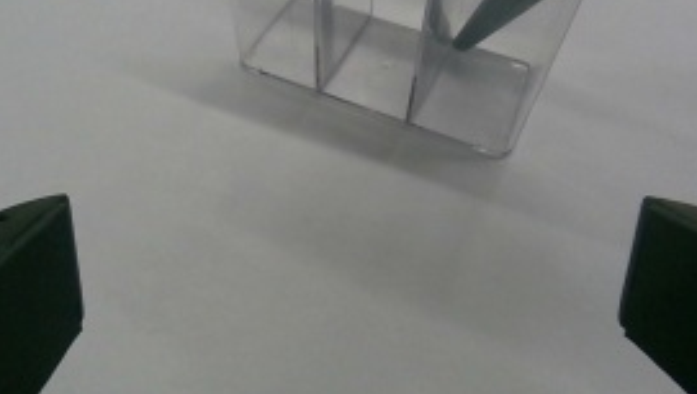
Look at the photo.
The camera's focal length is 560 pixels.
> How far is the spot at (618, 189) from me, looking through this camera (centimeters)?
The spot at (618, 189) sits about 22.6 cm away.
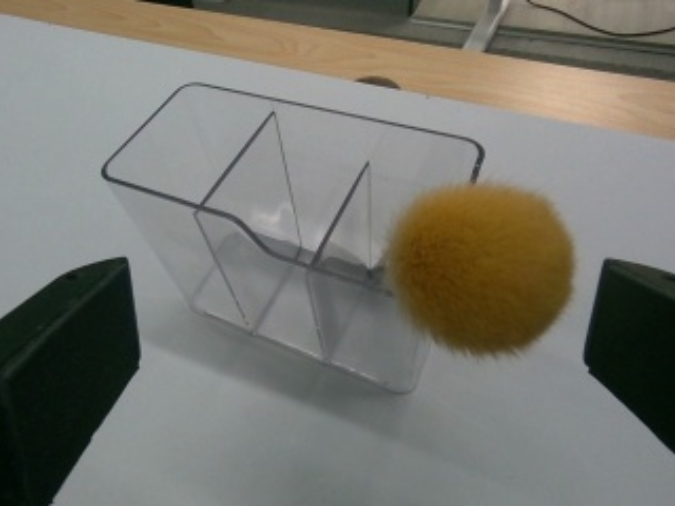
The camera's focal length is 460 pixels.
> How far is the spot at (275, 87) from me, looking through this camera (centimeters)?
The spot at (275, 87) sits about 35.9 cm away.
